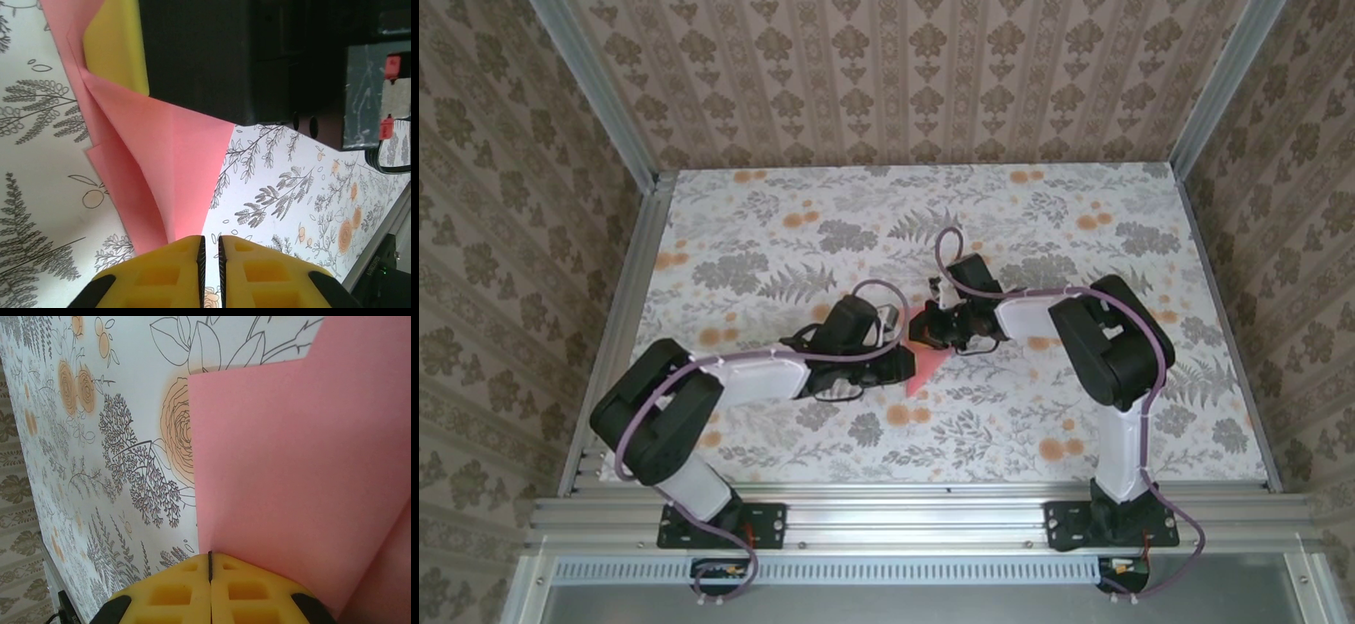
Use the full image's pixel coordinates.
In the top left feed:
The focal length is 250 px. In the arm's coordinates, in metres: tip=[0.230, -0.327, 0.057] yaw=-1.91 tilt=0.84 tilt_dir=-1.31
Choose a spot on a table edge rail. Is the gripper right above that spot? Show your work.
Table edge rail: pixel (368, 264)
Spot straight below the gripper: (155, 223)
Offset right in the picture ≈ 0.344 m
Offset up in the picture ≈ -0.133 m
Picture right, in the arm's axes = (cos(yaw), sin(yaw)) = (cos(-1.91), sin(-1.91)) = (-0.333, -0.943)
Picture up, in the arm's axes = (-sin(yaw), cos(yaw)) = (0.943, -0.333)
Move = offset right × picture right + offset up × picture up = 0.344 × (-0.333, -0.943) + (-0.133) × (0.943, -0.333) = (-0.240, -0.280) m
Goal = tip + move = (0.230, -0.327) + (-0.240, -0.280) = (-0.010, -0.607) m
Distance to move = √((-0.240)² + (-0.280)²) = 0.369 m
Lined up (within 0.02 m)? 0.369 ≥ 0.02, so no
